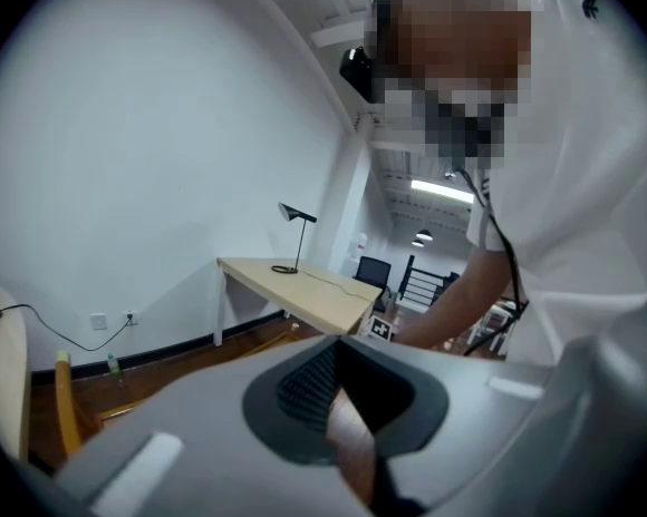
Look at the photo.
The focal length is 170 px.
Along the viewing direction, how far away is the surface at 268,263? Report lengths in metres.
The camera is 1.29 metres from the surface at 268,263.
Report the depth value at the surface at 270,327. Report lengths in metres.
1.64 metres or so.
How far is the surface at 288,325 from where the picture was taken? Report lengths in metres.
The surface at 288,325 sits about 1.76 metres away.
